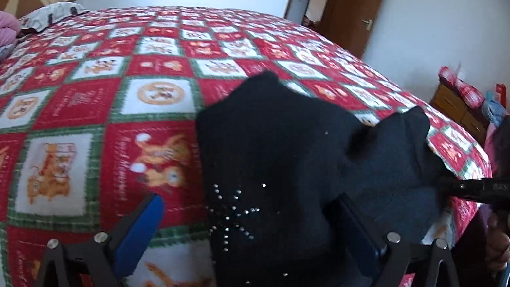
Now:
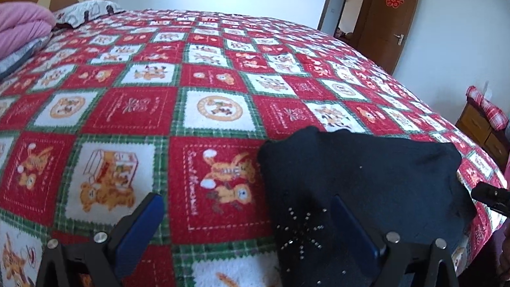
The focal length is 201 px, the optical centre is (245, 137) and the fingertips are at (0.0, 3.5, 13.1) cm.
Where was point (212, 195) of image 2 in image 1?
[142, 179]
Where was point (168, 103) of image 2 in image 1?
[110, 93]
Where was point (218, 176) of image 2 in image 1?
[149, 159]
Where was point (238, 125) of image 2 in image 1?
[176, 108]
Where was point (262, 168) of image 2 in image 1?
[197, 149]
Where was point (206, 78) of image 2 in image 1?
[153, 66]
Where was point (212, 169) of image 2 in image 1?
[143, 153]
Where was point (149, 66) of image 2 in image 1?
[99, 61]
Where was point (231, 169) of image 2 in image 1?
[162, 151]
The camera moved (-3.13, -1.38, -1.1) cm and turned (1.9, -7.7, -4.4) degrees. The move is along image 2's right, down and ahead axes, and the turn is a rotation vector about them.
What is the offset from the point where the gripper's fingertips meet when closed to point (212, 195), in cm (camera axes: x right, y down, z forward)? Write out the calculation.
Same point in image 1: (142, 179)
Lens distortion: too large to triangulate
Depth by eye ≈ 13.8 cm
Right of the camera ≈ -2.3 cm
Down from the camera ≈ 4.2 cm
From the fingertips = (right, down, depth) − fingertips = (-2.3, 4.2, 13.8) − (0.0, 3.5, 13.1) = (-2.3, 0.7, 0.7) cm
Between the fingers? maybe
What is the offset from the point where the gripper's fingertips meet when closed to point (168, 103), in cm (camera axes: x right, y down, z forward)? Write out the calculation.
Same point in image 1: (110, 93)
Lens distortion: too large to triangulate
Depth by eye ≈ 20.5 cm
Right of the camera ≈ -8.4 cm
Down from the camera ≈ -3.6 cm
From the fingertips = (right, down, depth) − fingertips = (-8.4, -3.6, 20.5) − (0.0, 3.5, 13.1) = (-8.4, -7.1, 7.4) cm
Between the fingers? no
